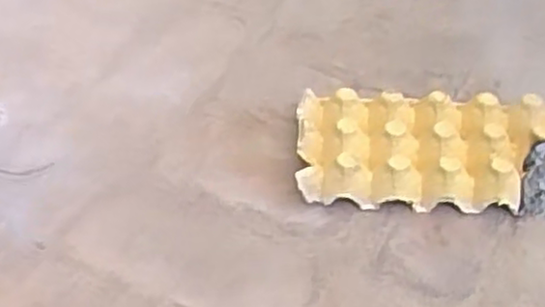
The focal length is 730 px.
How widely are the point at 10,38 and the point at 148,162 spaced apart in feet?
0.965

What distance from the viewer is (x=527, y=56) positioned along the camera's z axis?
863 millimetres

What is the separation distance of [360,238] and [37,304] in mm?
301

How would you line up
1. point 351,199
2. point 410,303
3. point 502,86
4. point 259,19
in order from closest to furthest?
1. point 410,303
2. point 351,199
3. point 502,86
4. point 259,19

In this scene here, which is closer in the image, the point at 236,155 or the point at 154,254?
the point at 154,254

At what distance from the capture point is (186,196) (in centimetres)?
72.7

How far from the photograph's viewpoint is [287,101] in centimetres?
81.7

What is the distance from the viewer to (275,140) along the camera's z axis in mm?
769

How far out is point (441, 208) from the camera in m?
0.700

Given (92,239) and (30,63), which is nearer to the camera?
(92,239)

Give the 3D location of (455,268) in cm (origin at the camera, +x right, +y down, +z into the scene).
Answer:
(16.7, 10.5, 66.0)

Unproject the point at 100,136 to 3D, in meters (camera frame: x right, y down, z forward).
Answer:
(-0.189, -0.018, 0.799)

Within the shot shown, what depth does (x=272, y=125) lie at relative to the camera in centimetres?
79.0

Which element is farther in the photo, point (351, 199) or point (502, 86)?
point (502, 86)

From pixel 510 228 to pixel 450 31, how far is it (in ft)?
1.009

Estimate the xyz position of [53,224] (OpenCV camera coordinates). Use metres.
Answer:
(-0.215, 0.070, 0.715)

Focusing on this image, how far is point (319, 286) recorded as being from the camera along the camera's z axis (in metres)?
0.651

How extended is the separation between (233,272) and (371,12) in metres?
0.425

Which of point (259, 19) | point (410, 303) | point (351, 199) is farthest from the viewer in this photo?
point (259, 19)

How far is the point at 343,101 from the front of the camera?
2.462ft

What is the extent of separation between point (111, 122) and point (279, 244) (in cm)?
25.8

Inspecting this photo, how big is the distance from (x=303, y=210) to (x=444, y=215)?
5.30 inches

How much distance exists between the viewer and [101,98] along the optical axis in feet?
2.751
